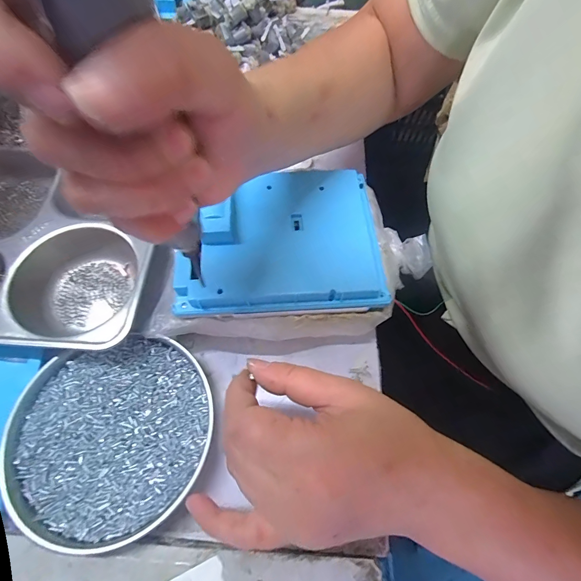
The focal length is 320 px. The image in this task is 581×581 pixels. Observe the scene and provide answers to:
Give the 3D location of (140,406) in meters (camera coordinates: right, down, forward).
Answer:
(-0.113, 0.087, 0.241)

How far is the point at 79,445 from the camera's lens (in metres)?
0.226

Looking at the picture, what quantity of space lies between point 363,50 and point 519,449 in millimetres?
380

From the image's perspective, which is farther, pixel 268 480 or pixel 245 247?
pixel 245 247

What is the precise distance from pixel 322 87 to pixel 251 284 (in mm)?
138

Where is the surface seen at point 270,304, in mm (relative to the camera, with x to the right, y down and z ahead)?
(-15, 10, 240)

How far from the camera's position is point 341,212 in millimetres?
275

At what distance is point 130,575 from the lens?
0.658 ft

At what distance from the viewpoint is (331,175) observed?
28.3cm

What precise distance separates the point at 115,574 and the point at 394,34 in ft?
1.382

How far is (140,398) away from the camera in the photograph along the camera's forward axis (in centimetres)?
24.3

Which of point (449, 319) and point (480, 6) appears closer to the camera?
point (480, 6)

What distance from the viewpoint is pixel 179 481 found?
213mm

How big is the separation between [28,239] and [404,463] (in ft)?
1.056

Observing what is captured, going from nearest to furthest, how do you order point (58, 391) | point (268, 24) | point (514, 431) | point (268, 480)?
point (268, 480), point (58, 391), point (514, 431), point (268, 24)

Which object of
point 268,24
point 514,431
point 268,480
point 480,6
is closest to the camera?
point 268,480

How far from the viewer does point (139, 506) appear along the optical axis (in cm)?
20.7

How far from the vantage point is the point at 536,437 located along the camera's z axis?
316mm

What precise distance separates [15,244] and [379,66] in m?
0.329

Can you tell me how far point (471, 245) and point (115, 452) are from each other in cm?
28.8

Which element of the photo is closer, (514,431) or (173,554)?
(173,554)

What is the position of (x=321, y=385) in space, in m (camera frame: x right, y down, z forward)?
(0.017, 0.051, 0.176)

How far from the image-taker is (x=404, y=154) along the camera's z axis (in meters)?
0.339
